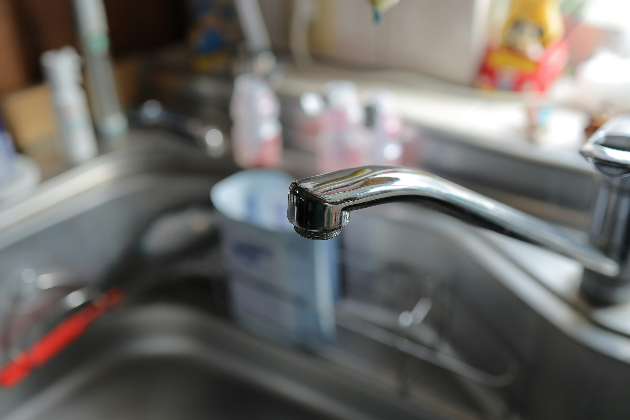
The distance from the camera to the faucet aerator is 41.0 cm.
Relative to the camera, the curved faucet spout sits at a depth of 42.0 cm.
